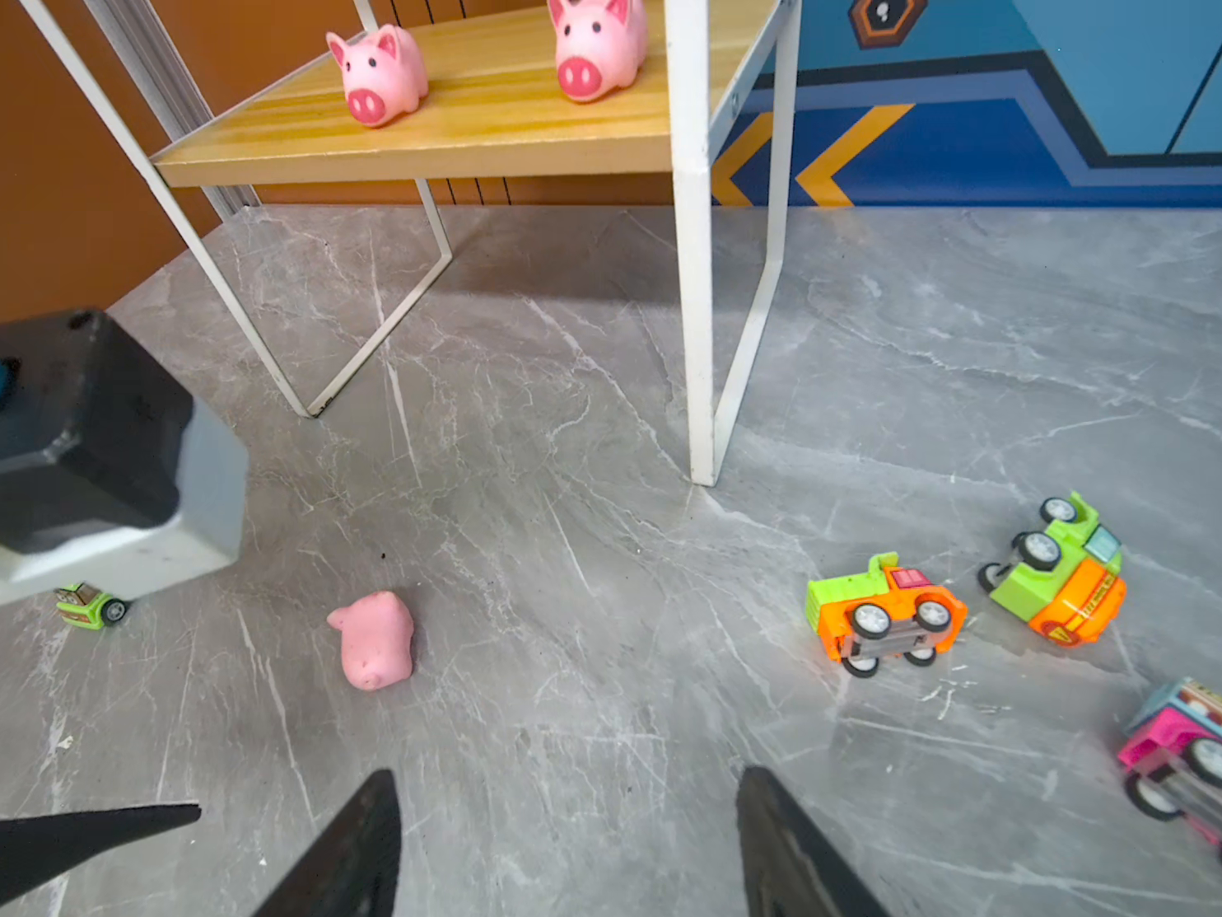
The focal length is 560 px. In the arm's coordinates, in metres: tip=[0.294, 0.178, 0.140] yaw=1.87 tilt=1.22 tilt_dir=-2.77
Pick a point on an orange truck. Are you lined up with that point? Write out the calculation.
Orange truck: pixel (885, 615)
Spot straight below the gripper: (636, 907)
Error right in the image ≈ 0.102 m
Error up in the image ≈ 0.075 m
Image right, in the arm's axes = (cos(yaw), sin(yaw)) = (cos(1.87), sin(1.87)) = (-0.295, 0.956)
Image up, in the arm's axes = (-sin(yaw), cos(yaw)) = (-0.956, -0.295)
Move = error right · image right + error up · image up = 0.102 · (-0.295, 0.956) + 0.075 · (-0.956, -0.295) = (-0.102, 0.075) m
Goal = tip + move = (0.294, 0.178) + (-0.102, 0.075) = (0.192, 0.253) m
Length of the move = √((-0.102)² + 0.075²) = 0.127 m
Lined up (within 0.02 m)? 0.127 ≥ 0.02, so no
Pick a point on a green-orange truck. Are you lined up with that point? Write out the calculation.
Green-orange truck: pixel (1054, 574)
Spot straight below the gripper: (636, 907)
Error right in the image ≈ 0.167 m
Error up in the image ≈ 0.087 m
Image right, in the arm's axes = (cos(yaw), sin(yaw)) = (cos(1.87), sin(1.87)) = (-0.295, 0.956)
Image up, in the arm's axes = (-sin(yaw), cos(yaw)) = (-0.956, -0.295)
Move = error right · image right + error up · image up = 0.167 · (-0.295, 0.956) + 0.087 · (-0.956, -0.295) = (-0.132, 0.134) m
Goal = tip + move = (0.294, 0.178) + (-0.132, 0.134) = (0.162, 0.312) m
Length of the move = √((-0.132)² + 0.134²) = 0.188 m
Lined up (within 0.02 m)? 0.188 ≥ 0.02, so no
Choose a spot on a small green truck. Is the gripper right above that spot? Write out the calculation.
Small green truck: pixel (90, 607)
Spot straight below the gripper: (636, 907)
Error right in the image ≈ -0.283 m
Error up in the image ≈ 0.131 m
Image right, in the arm's axes = (cos(yaw), sin(yaw)) = (cos(1.87), sin(1.87)) = (-0.295, 0.956)
Image up, in the arm's axes = (-sin(yaw), cos(yaw)) = (-0.956, -0.295)
Move = error right · image right + error up · image up = -0.283 · (-0.295, 0.956) + 0.131 · (-0.956, -0.295) = (-0.042, -0.309) m
Goal = tip + move = (0.294, 0.178) + (-0.042, -0.309) = (0.252, -0.131) m
Length of the move = √((-0.042)² + (-0.309)²) = 0.312 m
Lined up (within 0.02 m)? 0.312 ≥ 0.02, so no
